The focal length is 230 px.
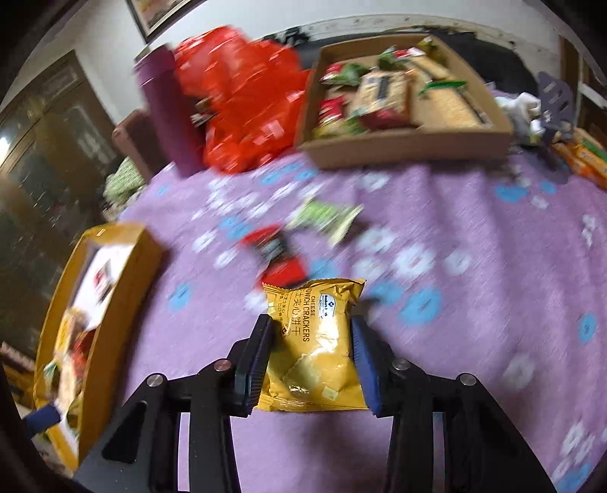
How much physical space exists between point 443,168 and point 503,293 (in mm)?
124

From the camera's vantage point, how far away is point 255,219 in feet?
0.697

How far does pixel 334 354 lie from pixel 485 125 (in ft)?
0.765

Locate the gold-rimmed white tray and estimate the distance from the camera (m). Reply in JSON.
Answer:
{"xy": [114, 273], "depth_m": 0.234}

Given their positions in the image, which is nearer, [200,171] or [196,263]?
[196,263]

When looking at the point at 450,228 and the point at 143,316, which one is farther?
the point at 143,316

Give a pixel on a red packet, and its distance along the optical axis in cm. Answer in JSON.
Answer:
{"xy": [277, 258], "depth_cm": 16.8}

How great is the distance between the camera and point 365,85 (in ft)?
0.718

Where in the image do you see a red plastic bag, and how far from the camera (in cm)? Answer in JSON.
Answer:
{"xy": [242, 98], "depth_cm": 22.1}

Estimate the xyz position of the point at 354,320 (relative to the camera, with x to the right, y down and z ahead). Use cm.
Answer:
(2.2, 2.9, 11.1)

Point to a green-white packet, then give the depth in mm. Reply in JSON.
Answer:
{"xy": [326, 216], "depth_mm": 169}

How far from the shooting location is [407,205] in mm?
171

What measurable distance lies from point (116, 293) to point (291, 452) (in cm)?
19.9

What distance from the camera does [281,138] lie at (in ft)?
0.821

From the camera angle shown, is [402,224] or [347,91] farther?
[347,91]

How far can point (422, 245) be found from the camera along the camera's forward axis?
151 millimetres

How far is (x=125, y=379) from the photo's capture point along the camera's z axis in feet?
0.496

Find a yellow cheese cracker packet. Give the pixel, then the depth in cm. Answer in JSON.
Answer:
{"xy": [315, 349], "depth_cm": 10.7}

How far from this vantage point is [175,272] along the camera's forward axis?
0.207 m

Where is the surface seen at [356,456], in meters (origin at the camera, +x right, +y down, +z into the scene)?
(0.026, 0.108, 0.093)

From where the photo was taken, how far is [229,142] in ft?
0.869

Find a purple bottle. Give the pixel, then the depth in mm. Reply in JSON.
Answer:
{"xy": [163, 110], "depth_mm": 230}

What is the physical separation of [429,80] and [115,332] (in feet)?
1.425
